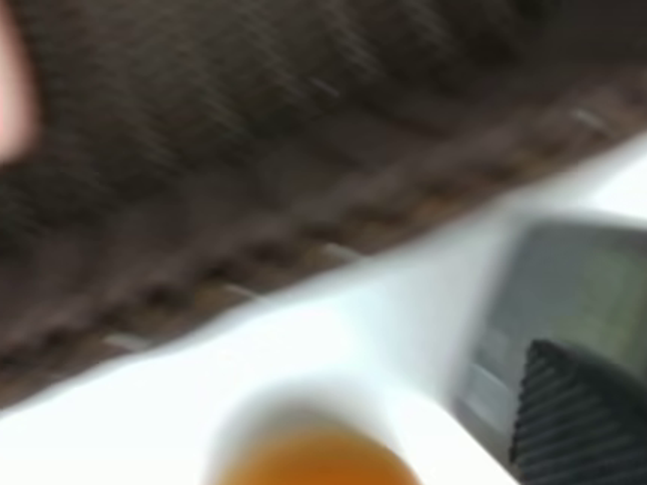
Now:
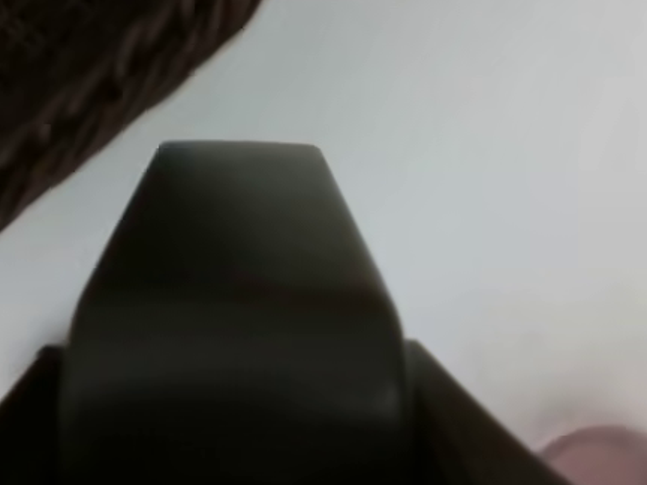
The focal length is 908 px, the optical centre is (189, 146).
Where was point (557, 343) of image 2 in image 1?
out of view
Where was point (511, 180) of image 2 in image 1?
out of view
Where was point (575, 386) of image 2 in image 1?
out of view
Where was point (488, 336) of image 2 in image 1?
out of view
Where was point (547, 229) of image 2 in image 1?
out of view
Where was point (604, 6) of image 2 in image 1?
out of view
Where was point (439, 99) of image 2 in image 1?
out of view
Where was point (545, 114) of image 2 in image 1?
out of view
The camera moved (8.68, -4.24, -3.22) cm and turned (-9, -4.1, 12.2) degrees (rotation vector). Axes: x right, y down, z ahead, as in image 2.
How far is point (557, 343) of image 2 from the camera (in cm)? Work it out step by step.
Match in image 1: out of view, so can't triangulate
Depth by eye ≈ 30.9 cm
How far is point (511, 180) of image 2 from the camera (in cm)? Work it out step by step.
Match in image 1: out of view, so can't triangulate
Depth by eye ≈ 29.9 cm
